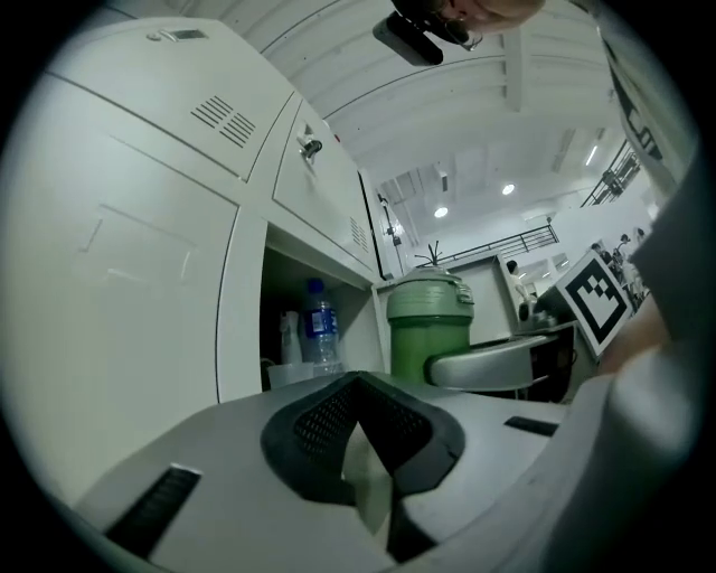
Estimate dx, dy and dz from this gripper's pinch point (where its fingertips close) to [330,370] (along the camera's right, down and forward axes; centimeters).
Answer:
(-5.8, 9.3, 16.6)

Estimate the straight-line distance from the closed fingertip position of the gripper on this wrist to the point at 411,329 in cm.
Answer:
4.8

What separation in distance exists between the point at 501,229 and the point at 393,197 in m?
3.804

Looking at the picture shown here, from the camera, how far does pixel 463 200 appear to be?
4.260 m

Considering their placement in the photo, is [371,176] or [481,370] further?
[371,176]

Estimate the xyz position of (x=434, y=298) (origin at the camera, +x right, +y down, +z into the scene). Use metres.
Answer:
(0.061, 0.009, 0.130)

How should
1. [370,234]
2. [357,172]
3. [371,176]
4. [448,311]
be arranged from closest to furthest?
1. [448,311]
2. [370,234]
3. [357,172]
4. [371,176]

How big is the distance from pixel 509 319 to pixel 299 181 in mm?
393

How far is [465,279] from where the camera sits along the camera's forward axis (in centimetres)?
27.9

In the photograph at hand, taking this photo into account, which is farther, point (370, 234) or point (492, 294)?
point (370, 234)

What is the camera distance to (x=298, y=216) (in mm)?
182

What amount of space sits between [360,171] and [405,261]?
44.3 cm

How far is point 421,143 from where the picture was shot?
3.723ft

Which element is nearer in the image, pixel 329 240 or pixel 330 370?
pixel 329 240

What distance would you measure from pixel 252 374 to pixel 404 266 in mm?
700

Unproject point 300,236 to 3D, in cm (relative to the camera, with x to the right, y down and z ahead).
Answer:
(-6.5, -5.6, 17.7)

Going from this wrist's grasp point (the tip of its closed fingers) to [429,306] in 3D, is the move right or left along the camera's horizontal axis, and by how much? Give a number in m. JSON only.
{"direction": "right", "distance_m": 0.048}

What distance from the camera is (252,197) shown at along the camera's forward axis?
12.8 cm

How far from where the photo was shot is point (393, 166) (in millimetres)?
1276

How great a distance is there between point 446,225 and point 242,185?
243.66 inches

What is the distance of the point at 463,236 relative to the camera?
4.891 meters

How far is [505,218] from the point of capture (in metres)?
4.330

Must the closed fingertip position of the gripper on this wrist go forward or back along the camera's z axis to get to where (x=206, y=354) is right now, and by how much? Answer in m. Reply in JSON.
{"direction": "back", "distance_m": 0.037}

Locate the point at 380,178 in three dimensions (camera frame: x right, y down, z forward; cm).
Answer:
(19.3, -96.8, 133.8)

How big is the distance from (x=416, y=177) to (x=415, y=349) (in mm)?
4558

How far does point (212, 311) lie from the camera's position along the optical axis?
0.083m

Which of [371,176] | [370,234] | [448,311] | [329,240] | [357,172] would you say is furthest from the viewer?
[371,176]
